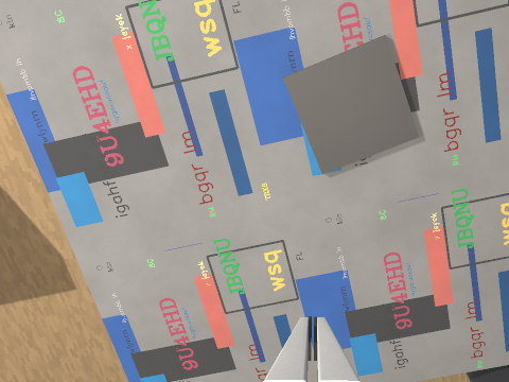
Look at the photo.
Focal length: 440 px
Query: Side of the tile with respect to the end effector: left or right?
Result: right
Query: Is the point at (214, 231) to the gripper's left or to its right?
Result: left
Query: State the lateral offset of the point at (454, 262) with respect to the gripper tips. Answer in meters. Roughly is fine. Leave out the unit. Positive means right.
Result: +0.12
